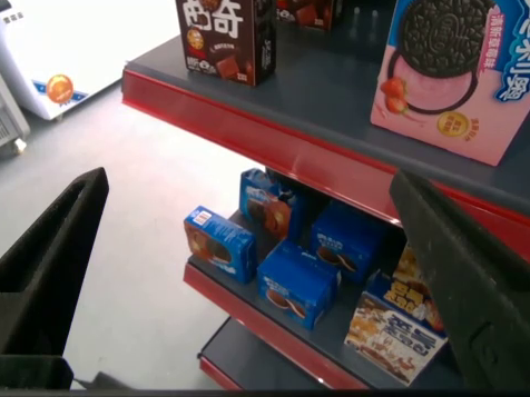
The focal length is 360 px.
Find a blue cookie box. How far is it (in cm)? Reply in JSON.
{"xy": [347, 231], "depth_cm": 62.5}
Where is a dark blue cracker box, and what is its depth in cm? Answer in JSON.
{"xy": [222, 242], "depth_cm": 63.0}
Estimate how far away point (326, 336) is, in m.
0.592
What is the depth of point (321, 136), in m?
0.308
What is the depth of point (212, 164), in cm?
161.2
